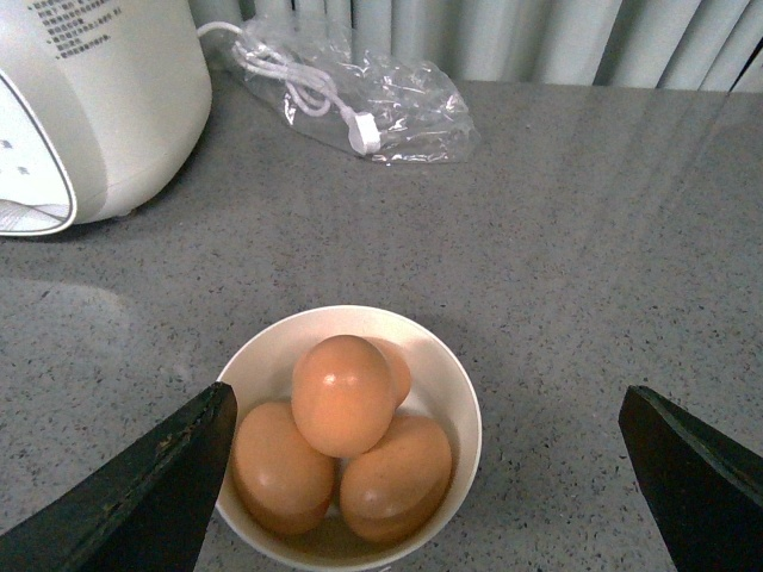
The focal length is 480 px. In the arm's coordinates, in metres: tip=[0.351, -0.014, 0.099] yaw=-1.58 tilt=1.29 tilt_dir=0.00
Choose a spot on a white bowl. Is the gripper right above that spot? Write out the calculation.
White bowl: at (258, 374)
Where the gripper would land: (405, 541)
Error right in the picture ≈ -0.068 m
Error up in the picture ≈ 0.074 m
Picture right, in the arm's axes = (cos(yaw), sin(yaw)) = (cos(-1.58), sin(-1.58)) = (-0.009, -1.000)
Picture up, in the arm's axes = (-sin(yaw), cos(yaw)) = (1.000, -0.009)
Move = error right × picture right + error up × picture up = -0.068 × (-0.009, -1.000) + 0.074 × (1.000, -0.009) = (0.075, 0.067) m
Target = tip + move = (0.351, -0.014) + (0.075, 0.067) = (0.426, 0.053) m
Distance to move = √(0.075² + 0.067²) = 0.101 m
Lined up (within 0.02 m)? 0.101 ≥ 0.02, so no
